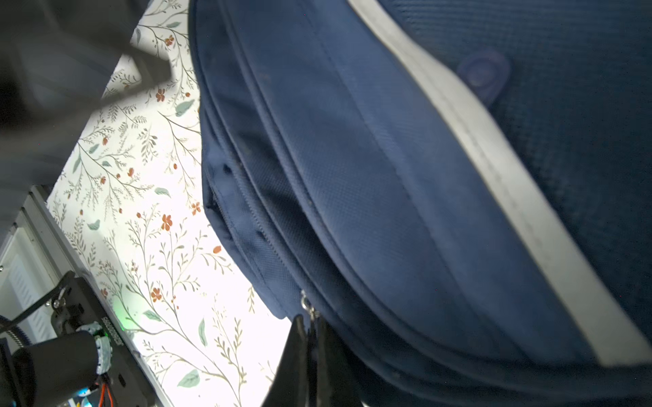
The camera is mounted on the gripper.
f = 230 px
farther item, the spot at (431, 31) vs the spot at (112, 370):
The spot at (112, 370).
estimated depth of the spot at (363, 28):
7.1cm.
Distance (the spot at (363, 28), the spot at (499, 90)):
4.2cm.
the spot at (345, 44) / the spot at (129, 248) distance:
34.0cm.
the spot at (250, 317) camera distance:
21.9cm.
